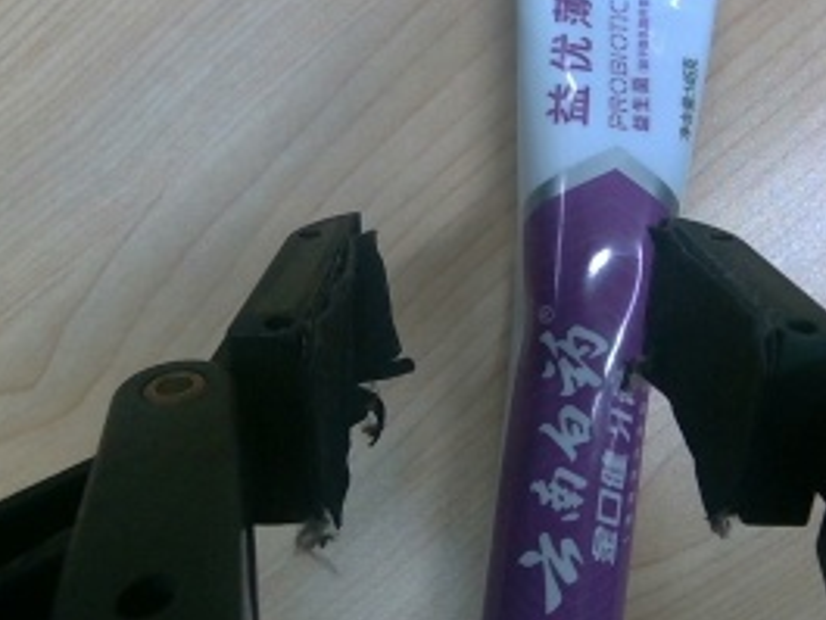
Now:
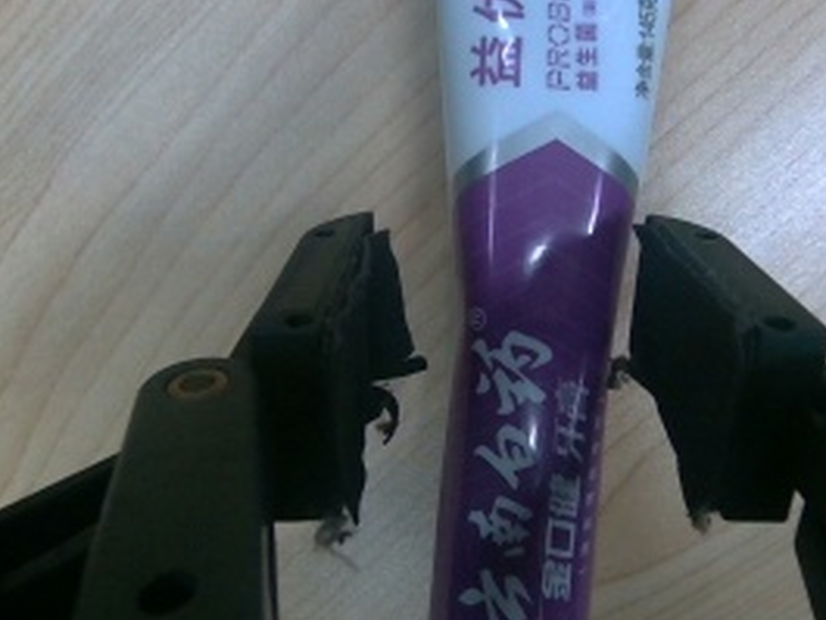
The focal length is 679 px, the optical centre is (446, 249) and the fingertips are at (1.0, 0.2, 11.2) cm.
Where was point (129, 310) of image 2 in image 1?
[223, 306]
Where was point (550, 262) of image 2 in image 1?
[607, 269]
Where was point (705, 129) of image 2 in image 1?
[731, 170]
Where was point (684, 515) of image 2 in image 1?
[702, 518]
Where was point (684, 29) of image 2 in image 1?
[714, 87]
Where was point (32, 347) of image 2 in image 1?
[132, 337]
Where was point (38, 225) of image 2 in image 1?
[149, 228]
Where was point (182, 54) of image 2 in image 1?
[289, 88]
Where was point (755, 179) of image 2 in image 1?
[772, 213]
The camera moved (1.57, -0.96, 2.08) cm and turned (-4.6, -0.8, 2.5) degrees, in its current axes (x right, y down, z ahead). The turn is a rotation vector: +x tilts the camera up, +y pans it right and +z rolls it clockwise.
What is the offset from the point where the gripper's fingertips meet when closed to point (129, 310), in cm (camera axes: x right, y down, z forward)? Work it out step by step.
Same point in image 1: (223, 306)
Lens distortion: small
Corrected for the turn = (223, 306) rotated by (4.6, 0.8, -2.5) degrees = (236, 261)
Shift in x = 236 - 129 = 107 px
Pixels from centre = 236 - 446 = -210 px
Depth = (focal length * move right - pixels from centre * move ahead) / shift = (679 * 1.57 - (-210) * 2.08) / 107 = (1066.03 - (-436.8)) / 107 = 1502.83 / 107 = 14.0 cm
Right of the camera = (x - centre x) * depth / focal length = (129 - 446) * 14.0 / 679 = -6.5 cm
Down from the camera = (y - centre y) * depth / focal length = (310 - 249) * 14.0 / 679 = 1.3 cm
Offset = (right, down, depth) - fingertips = (-6.5, 1.3, 14.0) - (1.0, 0.2, 11.2) = (-7.5, 1.1, 2.8) cm
Would closing now pinch that exact spot? no
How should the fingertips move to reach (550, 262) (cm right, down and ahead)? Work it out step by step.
Same point in image 1: (607, 269)
Lens distortion: small
Corrected for the turn = (607, 269) rotated by (4.6, 0.8, -2.5) degrees = (617, 207)
Shift in x = 617 - 550 = 67 px
Pixels from centre = 617 - 446 = 171 px
Depth = (focal length * move right - pixels from centre * move ahead) / shift = (679 * 1.57 - 171 * 2.08) / 67 = (1066.03 - 355.68) / 67 = 710.35 / 67 = 10.6 cm
Right of the camera = (x - centre x) * depth / focal length = (550 - 446) * 10.6 / 679 = 1.6 cm
Down from the camera = (y - centre y) * depth / focal length = (262 - 249) * 10.6 / 679 = 0.2 cm
Offset = (right, down, depth) - fingertips = (1.6, 0.2, 10.6) - (1.0, 0.2, 11.2) = (0.6, 0.0, -0.6) cm
Would closing now pinch that exact spot? yes
